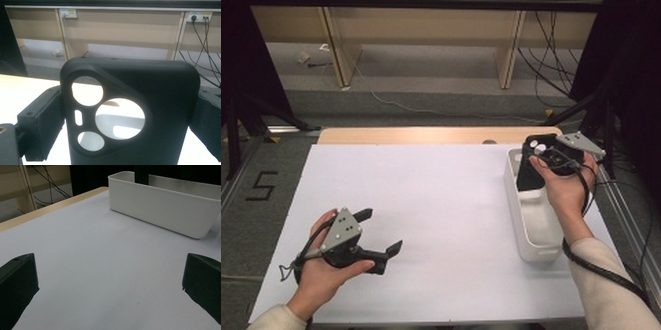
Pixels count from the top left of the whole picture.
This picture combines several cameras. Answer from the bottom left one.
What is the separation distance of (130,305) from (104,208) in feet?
1.130

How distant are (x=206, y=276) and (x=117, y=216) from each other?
1.237 feet

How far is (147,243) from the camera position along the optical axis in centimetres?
34.0

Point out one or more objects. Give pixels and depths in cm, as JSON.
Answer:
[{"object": "bin", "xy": [172, 209], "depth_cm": 34.3}]

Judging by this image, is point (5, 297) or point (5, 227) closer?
point (5, 297)

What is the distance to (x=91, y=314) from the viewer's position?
20.4cm

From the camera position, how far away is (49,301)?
0.215m

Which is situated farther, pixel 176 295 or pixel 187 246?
pixel 187 246

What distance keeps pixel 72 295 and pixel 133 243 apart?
0.176 metres

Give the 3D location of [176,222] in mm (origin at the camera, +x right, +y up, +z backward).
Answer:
(149, 57, -354)

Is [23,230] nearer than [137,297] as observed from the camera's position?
No

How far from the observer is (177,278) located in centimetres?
26.5

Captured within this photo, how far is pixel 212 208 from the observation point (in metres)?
0.302

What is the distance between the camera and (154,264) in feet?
0.945

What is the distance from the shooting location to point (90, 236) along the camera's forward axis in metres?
0.355

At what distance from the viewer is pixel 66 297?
0.223 meters

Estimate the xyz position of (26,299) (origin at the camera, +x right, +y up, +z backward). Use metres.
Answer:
(-0.042, -0.026, -0.071)

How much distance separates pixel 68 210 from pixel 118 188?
170 mm
